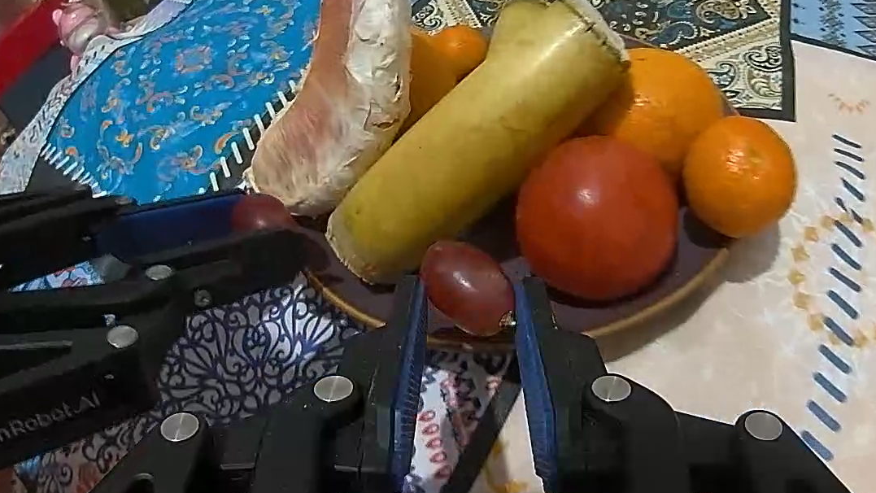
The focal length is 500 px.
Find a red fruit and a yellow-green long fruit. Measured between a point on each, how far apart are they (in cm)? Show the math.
Red fruit: pixel (599, 207), depth ≈ 13.5 cm
Yellow-green long fruit: pixel (553, 64), depth ≈ 13.8 cm
Difference in the image plane ≈ 4.2 cm
Depth difference = 13.8 - 13.5 = 0.3 cm
Total distance = √(difference in the image plane² + depth difference²) = √(4.2² + 0.3²) = 4.2 cm
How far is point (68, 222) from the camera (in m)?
0.13
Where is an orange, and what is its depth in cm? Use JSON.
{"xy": [738, 171], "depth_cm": 13.1}
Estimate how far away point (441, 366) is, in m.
0.16
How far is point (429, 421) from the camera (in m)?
0.15
